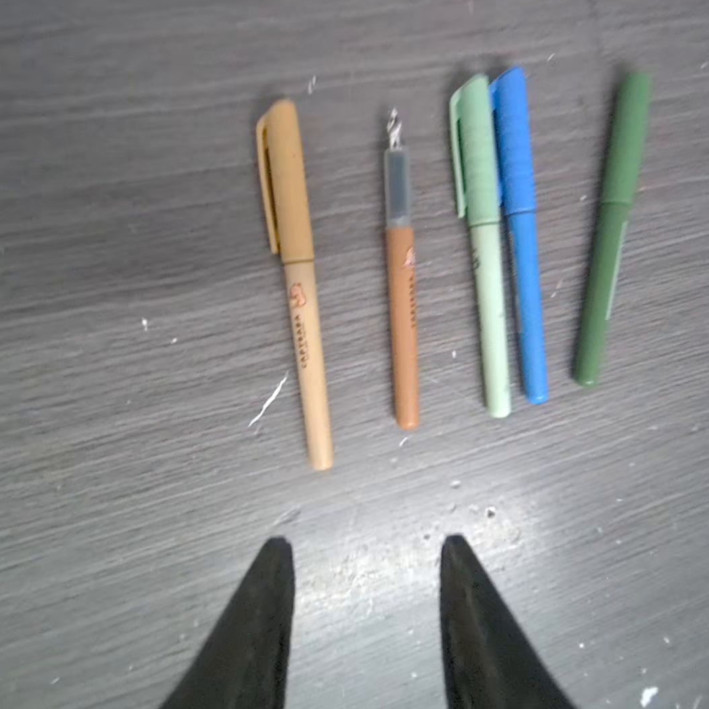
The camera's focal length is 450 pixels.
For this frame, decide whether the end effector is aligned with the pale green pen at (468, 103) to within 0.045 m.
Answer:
No
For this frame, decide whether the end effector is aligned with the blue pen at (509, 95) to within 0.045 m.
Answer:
No
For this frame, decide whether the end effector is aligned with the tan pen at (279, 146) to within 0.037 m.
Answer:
No
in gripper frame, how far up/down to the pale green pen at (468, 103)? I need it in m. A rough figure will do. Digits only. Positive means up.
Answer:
0.07
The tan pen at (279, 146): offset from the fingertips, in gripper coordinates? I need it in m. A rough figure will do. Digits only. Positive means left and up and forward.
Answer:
0.03, 0.06, 0.12
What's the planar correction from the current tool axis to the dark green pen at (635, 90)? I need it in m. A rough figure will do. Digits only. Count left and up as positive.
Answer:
-0.13, 0.08
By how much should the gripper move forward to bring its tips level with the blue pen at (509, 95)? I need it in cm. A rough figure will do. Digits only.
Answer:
15
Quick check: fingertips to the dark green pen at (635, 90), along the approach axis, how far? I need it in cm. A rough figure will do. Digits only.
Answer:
16
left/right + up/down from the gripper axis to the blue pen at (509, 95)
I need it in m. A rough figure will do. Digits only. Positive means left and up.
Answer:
-0.07, 0.08
